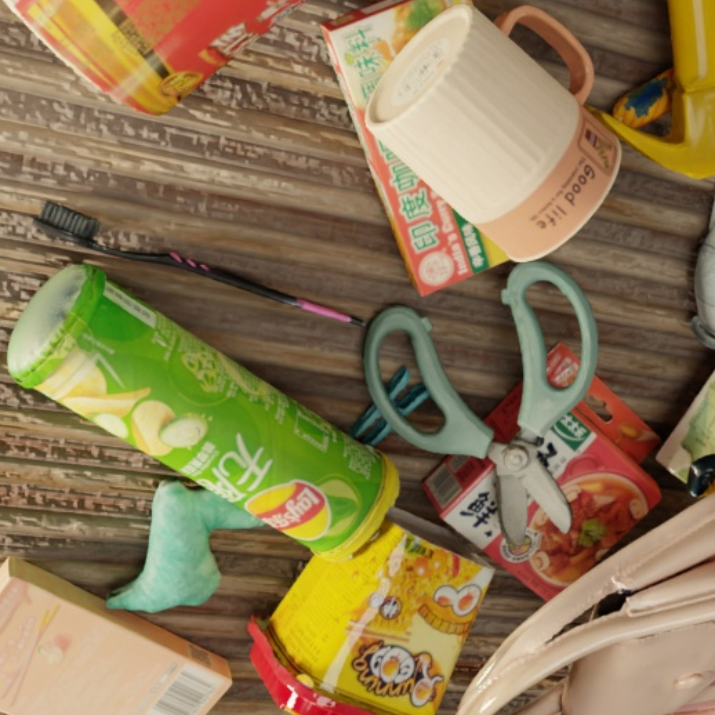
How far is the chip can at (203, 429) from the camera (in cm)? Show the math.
Edge pixels: (26, 308), (388, 513)
Physical size across the line of sight ≈ 22.7 cm
Apparent size = √((388 − 26)² + (513 − 308)²) = 416 px
Focal length ≈ 1270 px
Depth = focal length × physical size / apparent size = 1270 × 22.7 / 416 = 69.3 cm
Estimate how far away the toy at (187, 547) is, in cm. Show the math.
Edge pixels: (204, 488), (147, 612)
Physical size across the line of sight ≈ 8.1 cm
Apparent size = √((204 − 147)² + (612 − 488)²) = 136 px
Depth = focal length × physical size / apparent size = 1270 × 8.1 / 136 = 75.6 cm
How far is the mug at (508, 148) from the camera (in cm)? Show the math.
Edge pixels: (414, 36), (600, 207)
Physical size across the line of sight ≈ 12.8 cm
Apparent size = √((600 − 414)² + (207 − 36)²) = 253 px
Depth = focal length × physical size / apparent size = 1270 × 12.8 / 253 = 64.3 cm
